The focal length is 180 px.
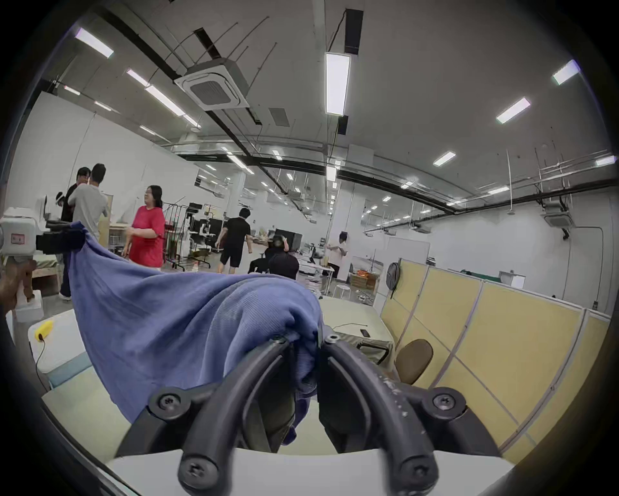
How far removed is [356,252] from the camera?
6549 mm

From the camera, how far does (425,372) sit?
50.80 inches

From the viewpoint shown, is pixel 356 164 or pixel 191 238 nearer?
pixel 191 238

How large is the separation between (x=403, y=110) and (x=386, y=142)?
1862mm

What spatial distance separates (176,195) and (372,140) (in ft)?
22.777

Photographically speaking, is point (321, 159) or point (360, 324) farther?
point (321, 159)

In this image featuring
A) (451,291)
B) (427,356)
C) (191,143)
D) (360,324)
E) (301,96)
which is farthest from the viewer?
(191,143)

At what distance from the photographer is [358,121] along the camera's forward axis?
474.3cm

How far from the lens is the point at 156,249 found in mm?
1660

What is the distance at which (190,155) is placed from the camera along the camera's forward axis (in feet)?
20.016

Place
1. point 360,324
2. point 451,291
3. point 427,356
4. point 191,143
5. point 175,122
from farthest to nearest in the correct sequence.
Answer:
point 191,143 > point 175,122 > point 360,324 > point 451,291 > point 427,356

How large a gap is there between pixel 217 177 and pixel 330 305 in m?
7.372

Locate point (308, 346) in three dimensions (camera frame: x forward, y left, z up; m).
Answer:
(0.096, 0.001, -0.056)

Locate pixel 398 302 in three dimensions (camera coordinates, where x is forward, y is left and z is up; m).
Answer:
(2.542, -1.373, -0.828)

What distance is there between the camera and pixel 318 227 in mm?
7296

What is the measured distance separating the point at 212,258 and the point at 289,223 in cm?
338.0

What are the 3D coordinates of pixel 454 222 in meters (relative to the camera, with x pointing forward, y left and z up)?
(6.114, -6.087, 1.101)

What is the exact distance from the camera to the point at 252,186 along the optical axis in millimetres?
7473

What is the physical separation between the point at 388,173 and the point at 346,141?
2.006 metres

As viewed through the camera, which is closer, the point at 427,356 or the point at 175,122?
the point at 427,356

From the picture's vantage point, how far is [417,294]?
2.082 metres

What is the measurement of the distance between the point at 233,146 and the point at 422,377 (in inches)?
327.65

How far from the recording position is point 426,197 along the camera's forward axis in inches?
221.28
